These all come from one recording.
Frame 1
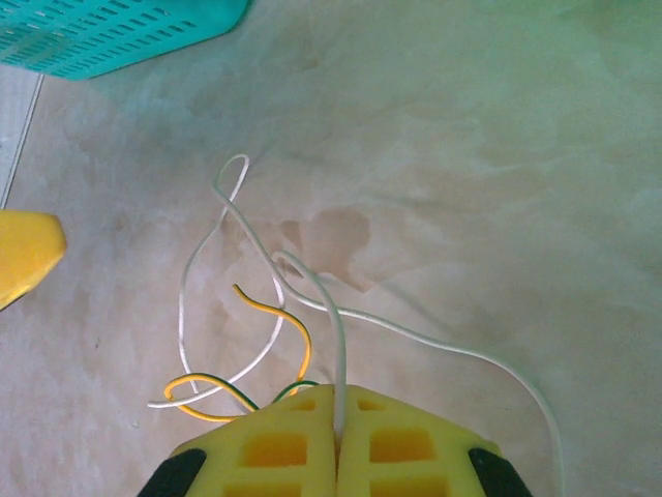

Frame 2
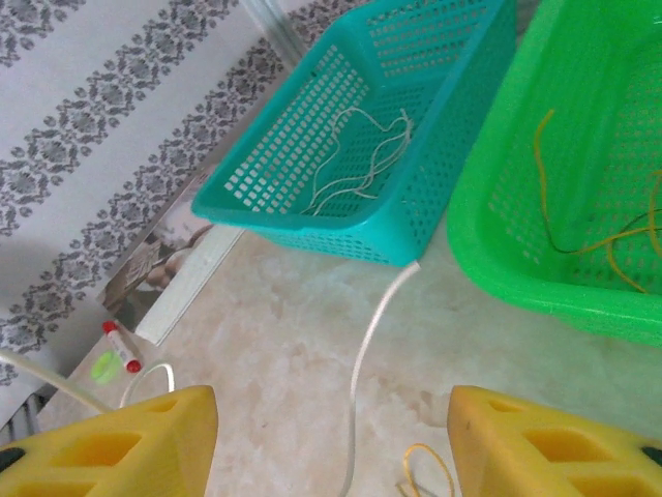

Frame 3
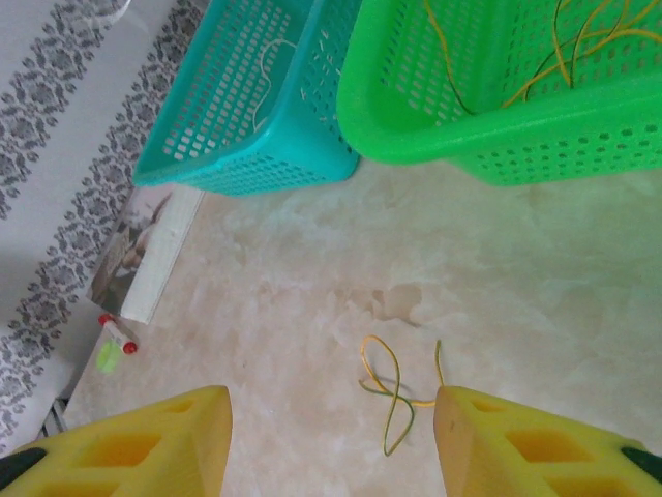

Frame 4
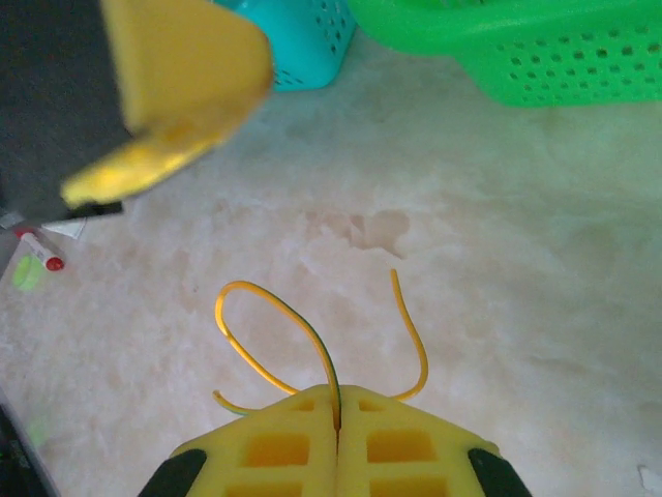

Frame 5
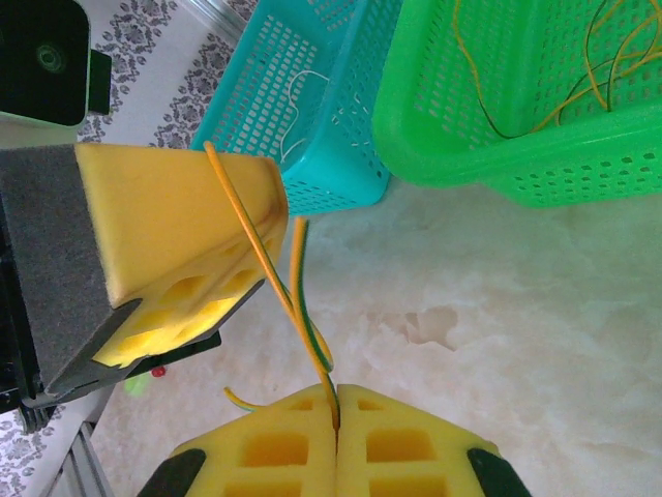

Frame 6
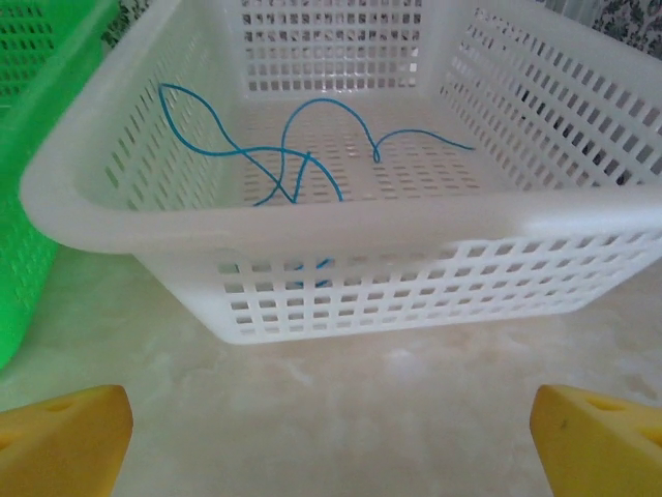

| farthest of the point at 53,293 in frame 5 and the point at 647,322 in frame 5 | the point at 647,322 in frame 5 |
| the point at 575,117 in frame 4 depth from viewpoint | 20 cm |
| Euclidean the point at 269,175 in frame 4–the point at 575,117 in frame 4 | 20 cm |
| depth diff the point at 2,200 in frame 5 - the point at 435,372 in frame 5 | -15 cm |
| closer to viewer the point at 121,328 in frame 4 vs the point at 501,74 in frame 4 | the point at 501,74 in frame 4 |
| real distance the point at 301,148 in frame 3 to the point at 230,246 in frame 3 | 19 cm |
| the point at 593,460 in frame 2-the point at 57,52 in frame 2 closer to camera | the point at 593,460 in frame 2 |
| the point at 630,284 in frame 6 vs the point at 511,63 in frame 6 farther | the point at 511,63 in frame 6 |
